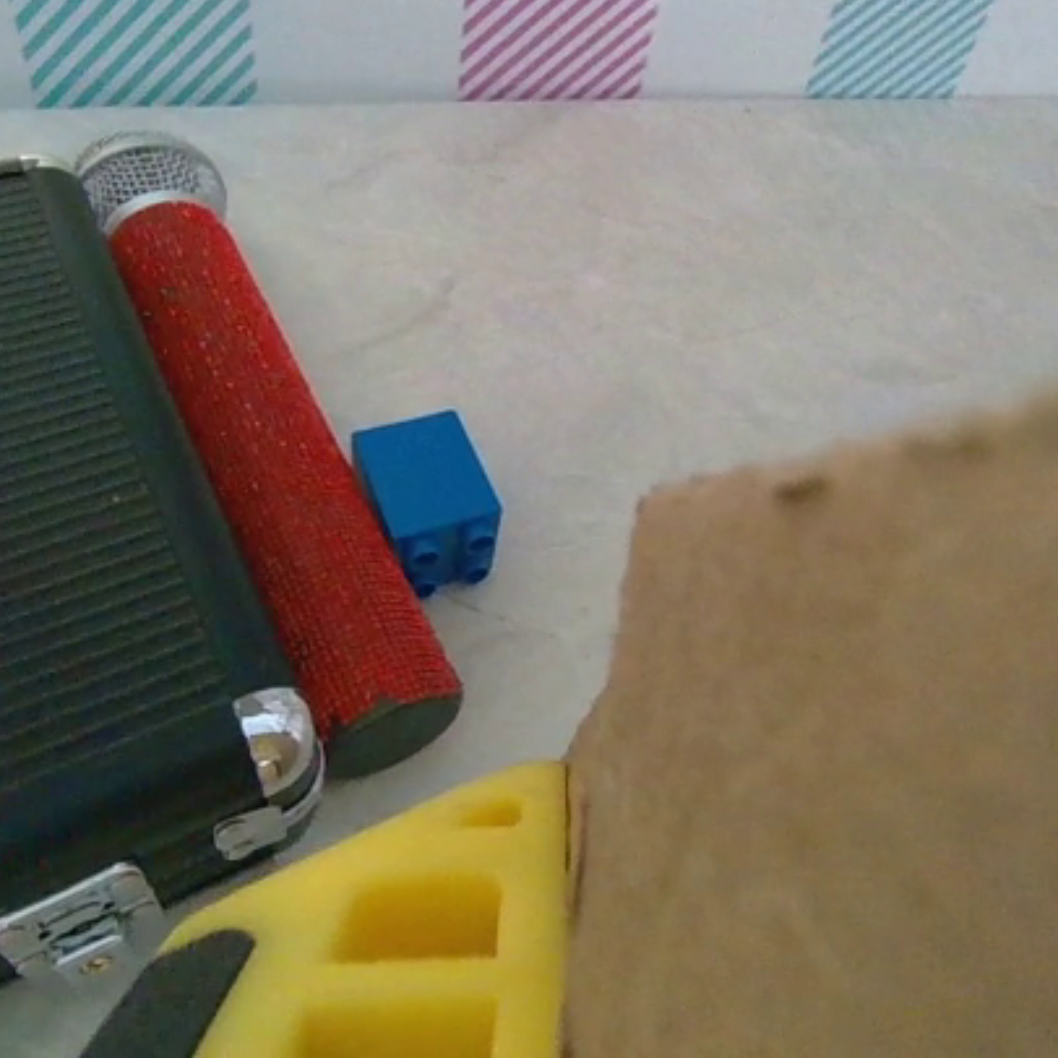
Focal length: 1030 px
**Question:** Which of the red cylinder @ (379,681) or the small blue block @ (420,472) survives longer if the picture is cropped upward from its bottom? Format: JSON
**Answer:** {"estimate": "the small blue block"}

**Question:** If a waterline drawn on the image rose steadily from its bottom edge, which of the red cylinder @ (379,681) or the small blue block @ (420,472) would it reach last? Format: JSON
**Answer:** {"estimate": "the small blue block"}

